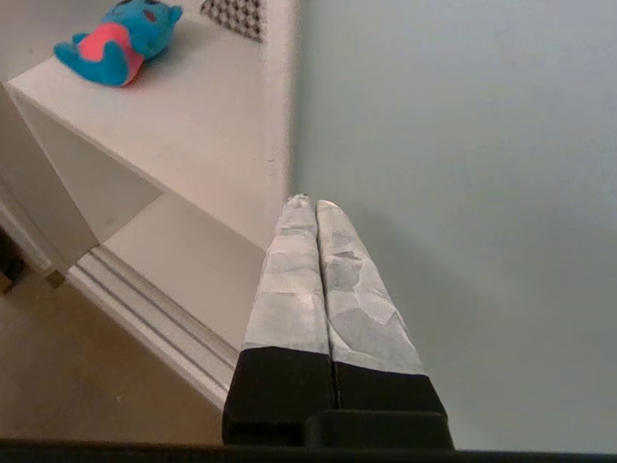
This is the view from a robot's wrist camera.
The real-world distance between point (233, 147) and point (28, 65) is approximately 392 millimeters.
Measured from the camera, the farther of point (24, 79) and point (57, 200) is point (57, 200).
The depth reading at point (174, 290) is 930 millimeters.
